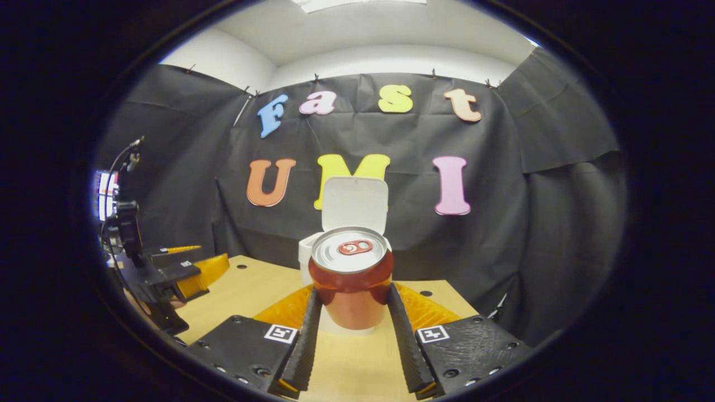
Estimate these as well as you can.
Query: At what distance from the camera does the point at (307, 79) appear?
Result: ~98 centimeters
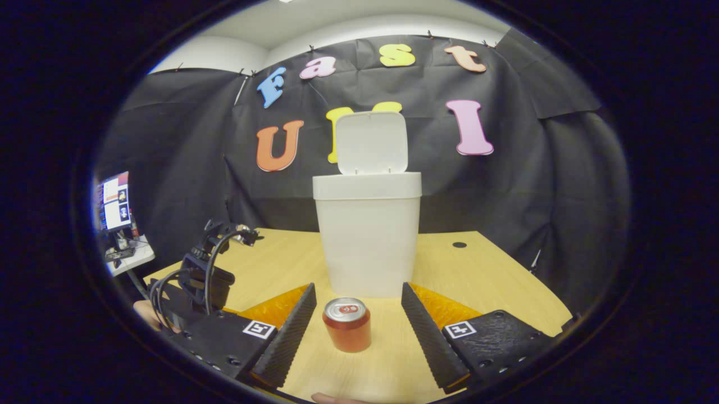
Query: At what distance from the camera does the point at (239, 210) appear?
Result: ~94 centimeters
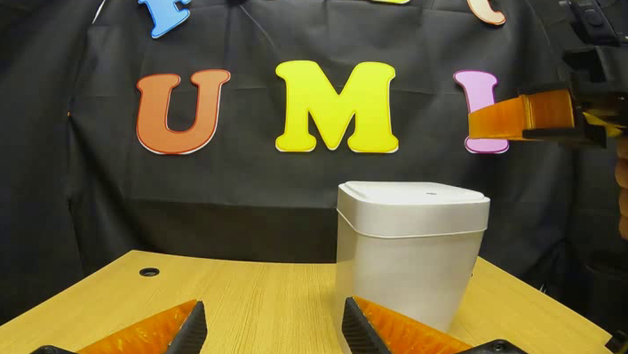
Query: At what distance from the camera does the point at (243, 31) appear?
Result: ~73 centimeters
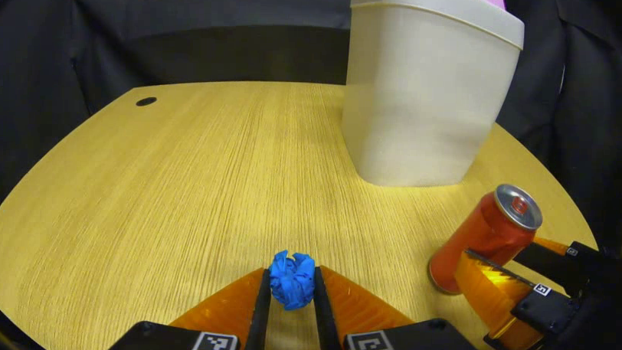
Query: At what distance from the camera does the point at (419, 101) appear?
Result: ~22 centimeters
